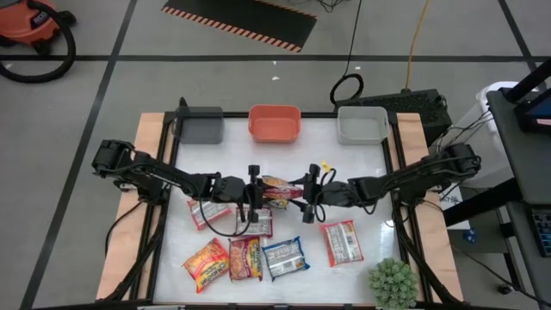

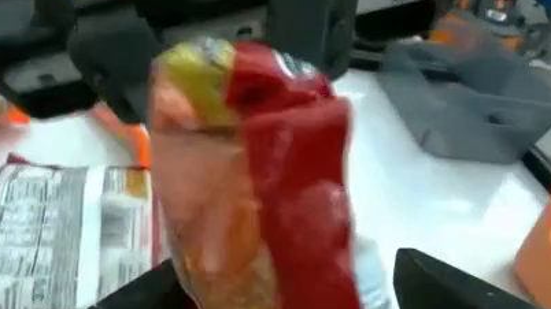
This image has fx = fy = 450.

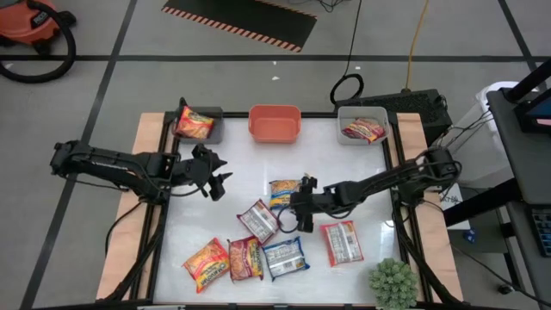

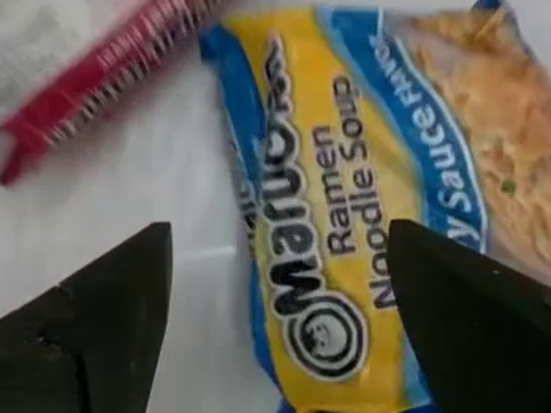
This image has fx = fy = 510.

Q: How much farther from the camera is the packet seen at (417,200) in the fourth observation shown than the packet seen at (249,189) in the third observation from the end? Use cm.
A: 7.2 cm.
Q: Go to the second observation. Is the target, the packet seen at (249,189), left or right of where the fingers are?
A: Left.
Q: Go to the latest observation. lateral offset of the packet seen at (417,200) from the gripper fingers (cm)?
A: Right 4.2 cm.
